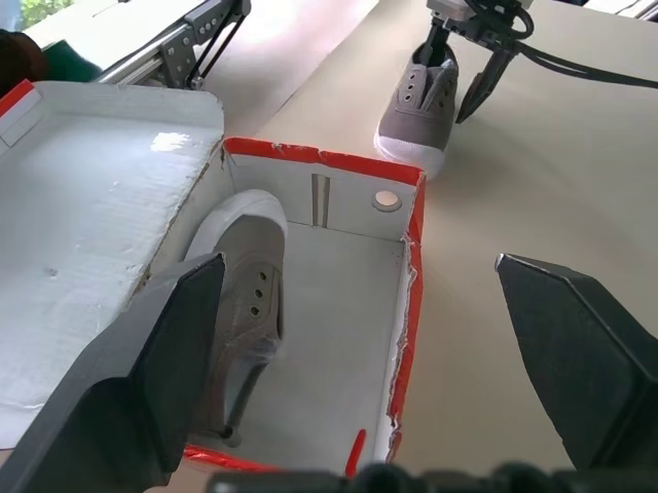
The distance from the camera to the spot at (167, 257) comes out to 24 cm.
From the viewpoint, the spot at (262, 255) is farther than the spot at (586, 438) by approximately 19 cm.
The direct distance between the spot at (445, 101) and the spot at (261, 180) works out to 19 cm.
The image puts the spot at (402, 19) at a depth of 55 cm.
